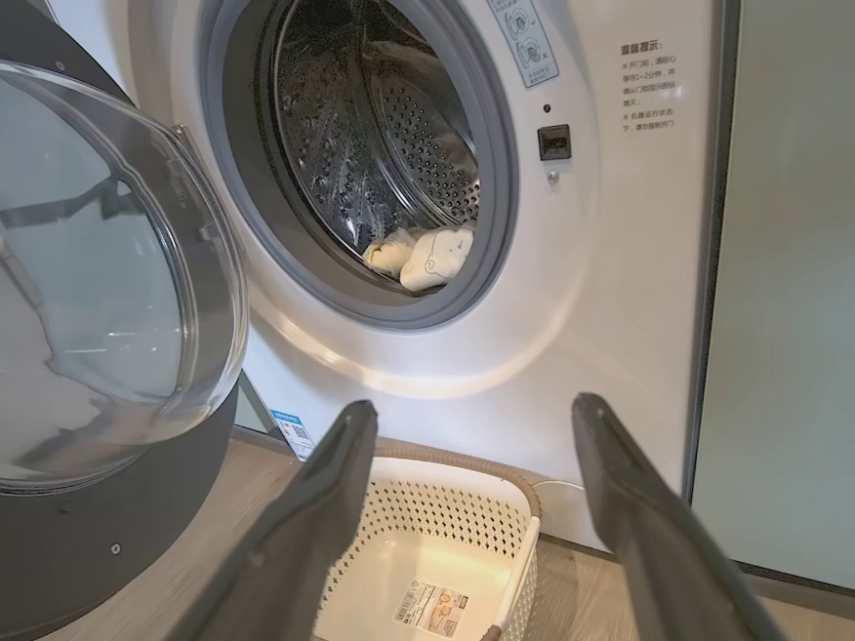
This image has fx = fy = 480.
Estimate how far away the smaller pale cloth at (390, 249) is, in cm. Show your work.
Actual span ≈ 6.0 cm
Opposite edges: (378, 271), (402, 229)
Apparent span = sqrt((402 - 378)^2 + (271 - 229)^2) = 48 px
Depth = focal length * actual span / apparent span = 480 * 6.0 / 48 = 60.0 cm
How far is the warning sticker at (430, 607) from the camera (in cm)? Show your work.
Actual span ≈ 7.6 cm
Opposite edges: (403, 597), (460, 619)
Apparent span = sqrt((460 - 403)^2 + (619 - 597)^2) = 61 px
Depth = focal length * actual span / apparent span = 480 * 7.6 / 61 = 59.8 cm
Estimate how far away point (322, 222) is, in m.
0.572
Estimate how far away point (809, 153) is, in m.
0.250
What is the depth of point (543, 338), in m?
0.421
